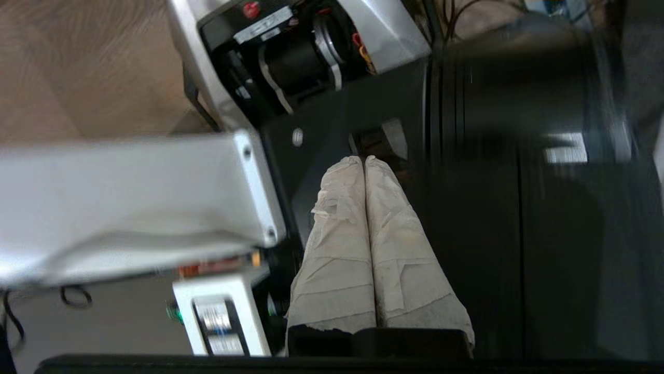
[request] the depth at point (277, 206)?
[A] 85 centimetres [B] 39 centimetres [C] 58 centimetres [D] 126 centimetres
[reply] B
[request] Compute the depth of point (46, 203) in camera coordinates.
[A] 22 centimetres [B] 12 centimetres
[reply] A
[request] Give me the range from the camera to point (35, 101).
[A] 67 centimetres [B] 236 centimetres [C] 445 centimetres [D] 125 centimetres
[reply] D
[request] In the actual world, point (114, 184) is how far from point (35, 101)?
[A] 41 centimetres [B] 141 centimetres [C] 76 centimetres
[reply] B
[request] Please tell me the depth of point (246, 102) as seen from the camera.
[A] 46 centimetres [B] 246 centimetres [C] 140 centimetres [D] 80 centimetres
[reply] D
